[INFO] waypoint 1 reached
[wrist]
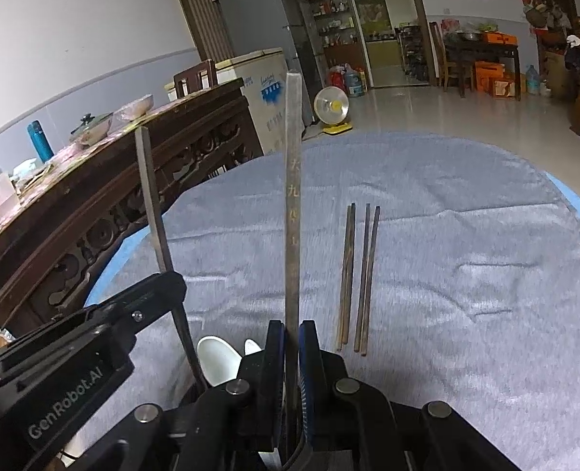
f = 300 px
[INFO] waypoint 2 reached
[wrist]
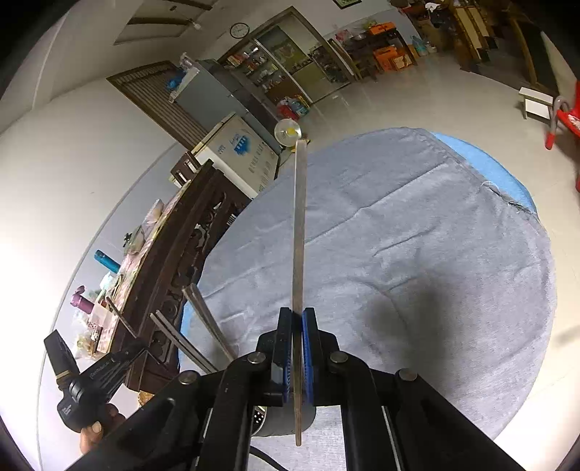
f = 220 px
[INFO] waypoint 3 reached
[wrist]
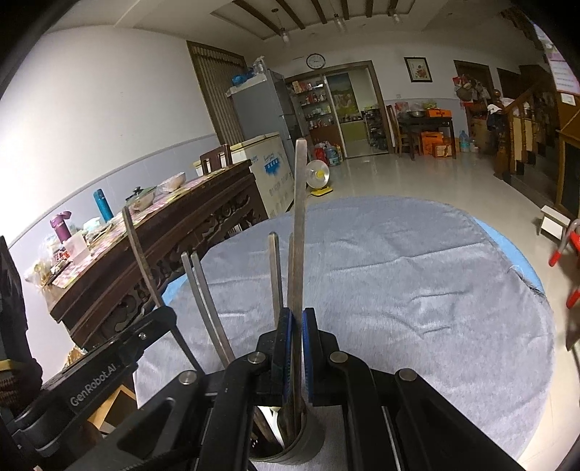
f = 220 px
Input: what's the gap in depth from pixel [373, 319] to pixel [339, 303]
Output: Along the optical axis, pixel [339, 303] lies beyond pixel [373, 319] by 49 millimetres.
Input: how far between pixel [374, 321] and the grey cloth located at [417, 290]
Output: Between pixel [374, 321] and the grey cloth located at [417, 290], the distance is 97 millimetres.
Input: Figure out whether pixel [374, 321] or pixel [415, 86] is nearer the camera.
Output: Measured from the camera, the closer of pixel [415, 86] and pixel [374, 321] is pixel [374, 321].
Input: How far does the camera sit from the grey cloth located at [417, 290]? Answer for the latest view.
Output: The camera sees the grey cloth located at [417, 290] at a depth of 331 millimetres.
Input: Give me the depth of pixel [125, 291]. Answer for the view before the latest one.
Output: The camera depth at pixel [125, 291] is 563 millimetres.
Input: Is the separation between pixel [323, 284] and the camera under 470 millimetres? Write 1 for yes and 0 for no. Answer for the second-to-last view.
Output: 1
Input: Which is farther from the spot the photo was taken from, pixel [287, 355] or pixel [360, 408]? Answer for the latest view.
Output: Comparing pixel [360, 408] and pixel [287, 355], the more distant object is pixel [287, 355].
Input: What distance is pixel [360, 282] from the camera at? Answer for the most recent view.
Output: Pixel [360, 282] sits 391 millimetres from the camera.
